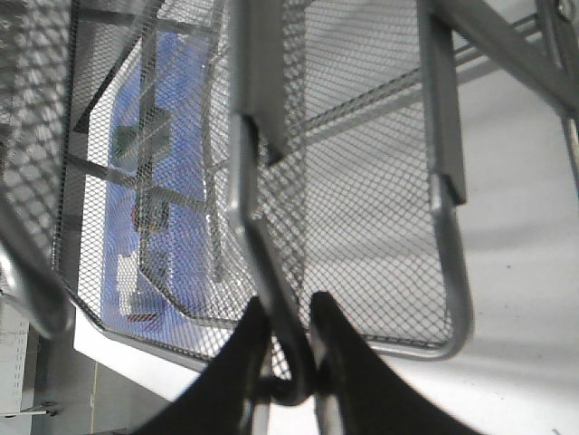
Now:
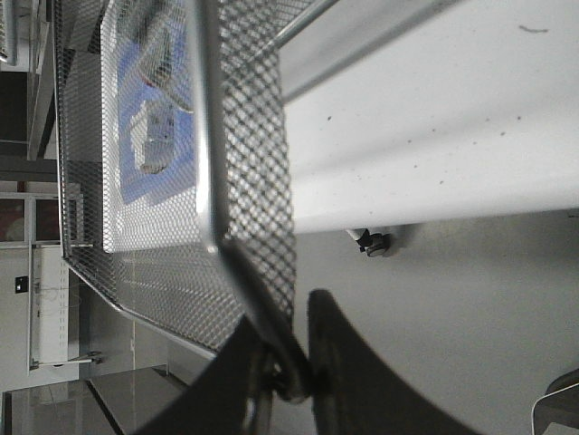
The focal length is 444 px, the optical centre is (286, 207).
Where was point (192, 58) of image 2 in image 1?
moved
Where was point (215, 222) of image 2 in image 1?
moved
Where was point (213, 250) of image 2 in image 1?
moved
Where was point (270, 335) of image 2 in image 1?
on the gripper
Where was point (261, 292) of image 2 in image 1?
on the gripper
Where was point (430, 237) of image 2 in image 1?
hidden
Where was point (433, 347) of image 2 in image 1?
out of view
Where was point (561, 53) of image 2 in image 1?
out of view
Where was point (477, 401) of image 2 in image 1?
out of view
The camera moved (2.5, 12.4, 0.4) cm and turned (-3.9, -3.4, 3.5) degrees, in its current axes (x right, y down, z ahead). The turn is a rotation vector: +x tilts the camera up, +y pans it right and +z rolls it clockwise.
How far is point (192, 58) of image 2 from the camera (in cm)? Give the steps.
Match in image 1: it moved, so can't triangulate
Depth ≈ 8.3 cm
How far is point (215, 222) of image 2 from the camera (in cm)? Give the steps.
Match in image 1: it moved, so can't triangulate
Depth ≈ 8.1 cm
